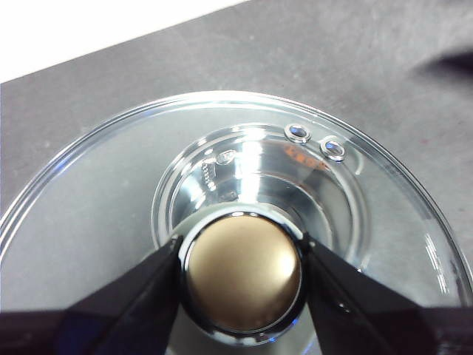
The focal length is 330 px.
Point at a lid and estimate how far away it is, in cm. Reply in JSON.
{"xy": [107, 201], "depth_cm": 47.2}
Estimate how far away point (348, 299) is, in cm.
8.4
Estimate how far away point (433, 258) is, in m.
0.172
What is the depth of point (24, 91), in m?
0.667
